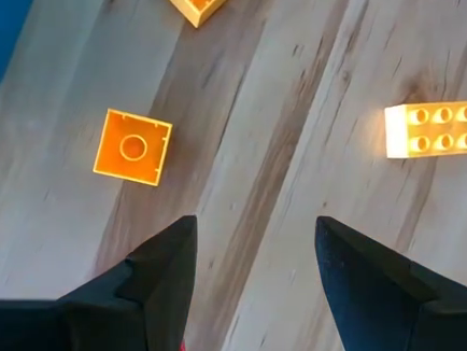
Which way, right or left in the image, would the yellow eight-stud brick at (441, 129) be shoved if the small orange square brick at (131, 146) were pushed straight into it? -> right
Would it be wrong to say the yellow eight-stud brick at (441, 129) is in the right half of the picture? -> no
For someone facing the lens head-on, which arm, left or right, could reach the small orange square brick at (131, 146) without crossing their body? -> right
